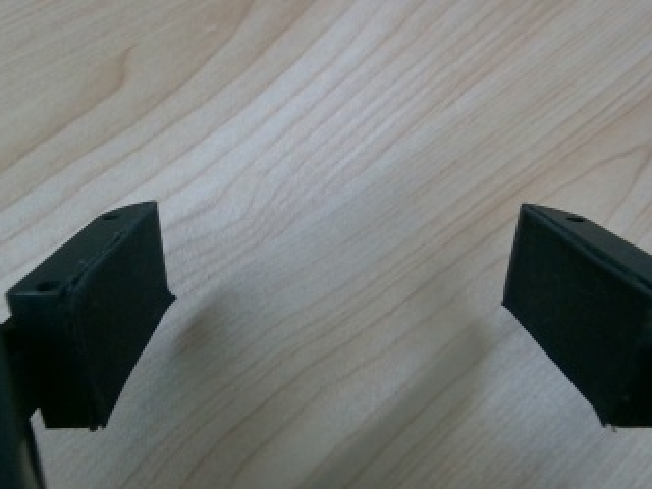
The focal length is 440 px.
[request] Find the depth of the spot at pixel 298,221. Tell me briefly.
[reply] Somewhere near 123mm.
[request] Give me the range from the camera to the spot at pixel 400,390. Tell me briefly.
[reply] Approximately 107mm.
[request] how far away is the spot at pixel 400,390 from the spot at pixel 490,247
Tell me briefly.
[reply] ~46mm
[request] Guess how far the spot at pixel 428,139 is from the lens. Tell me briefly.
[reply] Its depth is about 135mm.
